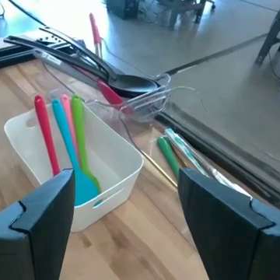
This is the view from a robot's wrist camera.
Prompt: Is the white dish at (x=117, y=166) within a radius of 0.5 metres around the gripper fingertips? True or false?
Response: true

